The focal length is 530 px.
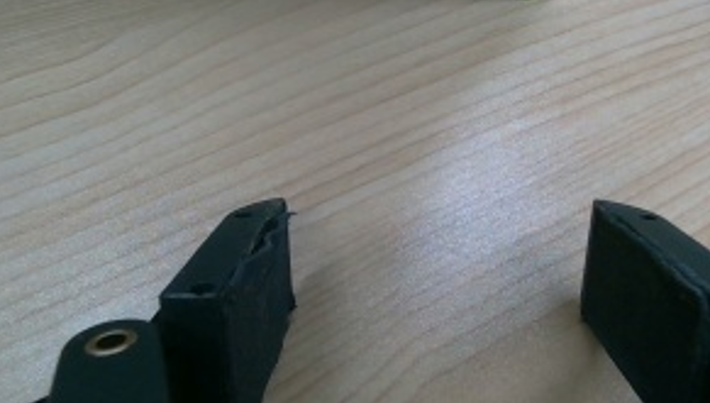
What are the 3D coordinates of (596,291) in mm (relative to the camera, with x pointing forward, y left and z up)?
(88, -41, -15)

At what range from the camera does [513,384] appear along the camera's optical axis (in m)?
0.097

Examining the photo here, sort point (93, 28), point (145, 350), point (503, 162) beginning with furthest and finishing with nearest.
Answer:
1. point (93, 28)
2. point (503, 162)
3. point (145, 350)

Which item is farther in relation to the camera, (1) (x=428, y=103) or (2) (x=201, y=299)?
(1) (x=428, y=103)

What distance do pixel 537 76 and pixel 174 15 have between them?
0.103 m

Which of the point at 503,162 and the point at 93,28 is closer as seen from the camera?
the point at 503,162

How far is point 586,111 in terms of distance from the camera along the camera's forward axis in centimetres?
13.0

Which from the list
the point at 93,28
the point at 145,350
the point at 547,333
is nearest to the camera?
the point at 145,350

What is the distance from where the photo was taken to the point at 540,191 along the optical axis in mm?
119

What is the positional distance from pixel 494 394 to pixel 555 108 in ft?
0.240

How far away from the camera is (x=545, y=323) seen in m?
0.103

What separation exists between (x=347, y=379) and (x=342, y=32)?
9.4 centimetres

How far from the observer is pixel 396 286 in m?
0.108

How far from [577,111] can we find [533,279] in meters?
0.049

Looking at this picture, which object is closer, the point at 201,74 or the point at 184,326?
the point at 184,326

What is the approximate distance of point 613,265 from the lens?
79 mm

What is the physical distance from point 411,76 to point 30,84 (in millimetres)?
99

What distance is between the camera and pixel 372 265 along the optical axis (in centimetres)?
11.1

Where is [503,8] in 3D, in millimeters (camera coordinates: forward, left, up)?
(151, -43, 56)

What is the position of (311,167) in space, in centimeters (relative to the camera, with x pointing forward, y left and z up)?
(12.5, 1.0, 0.8)

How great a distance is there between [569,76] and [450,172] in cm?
4.5

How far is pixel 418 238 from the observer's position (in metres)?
0.114

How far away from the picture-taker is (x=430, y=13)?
0.151m
